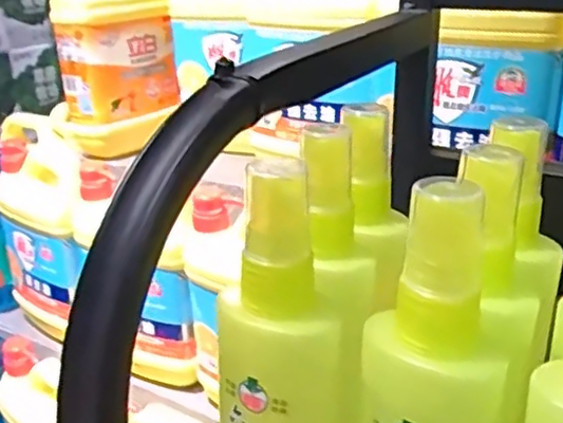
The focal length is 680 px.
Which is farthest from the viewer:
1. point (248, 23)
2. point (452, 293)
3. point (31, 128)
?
point (31, 128)

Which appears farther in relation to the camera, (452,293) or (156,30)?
(156,30)

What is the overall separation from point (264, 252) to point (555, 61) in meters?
0.373

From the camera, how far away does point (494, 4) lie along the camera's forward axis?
0.412 metres

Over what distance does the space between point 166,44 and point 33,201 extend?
0.252 metres

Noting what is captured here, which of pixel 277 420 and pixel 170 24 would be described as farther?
pixel 170 24

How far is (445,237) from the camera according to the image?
18.2 cm

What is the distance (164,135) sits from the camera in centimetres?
22.8

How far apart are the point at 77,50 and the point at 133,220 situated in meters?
0.556

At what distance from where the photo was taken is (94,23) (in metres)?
0.708

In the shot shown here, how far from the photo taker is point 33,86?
229.8 cm

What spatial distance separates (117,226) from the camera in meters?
0.216

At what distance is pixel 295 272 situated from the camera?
0.209m

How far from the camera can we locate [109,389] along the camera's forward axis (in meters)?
0.212

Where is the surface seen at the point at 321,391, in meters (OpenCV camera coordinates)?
(0.012, 0.056, 0.212)

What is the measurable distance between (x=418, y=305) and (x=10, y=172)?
686 millimetres

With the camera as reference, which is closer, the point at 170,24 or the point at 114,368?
the point at 114,368

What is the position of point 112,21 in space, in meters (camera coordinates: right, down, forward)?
(-0.183, -0.205, 0.729)

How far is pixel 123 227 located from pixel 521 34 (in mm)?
381

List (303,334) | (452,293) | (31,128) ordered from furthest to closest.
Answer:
(31,128), (303,334), (452,293)

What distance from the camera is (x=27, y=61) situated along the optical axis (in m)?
2.241

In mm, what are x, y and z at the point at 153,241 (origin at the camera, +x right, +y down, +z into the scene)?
(-40, 9, 212)
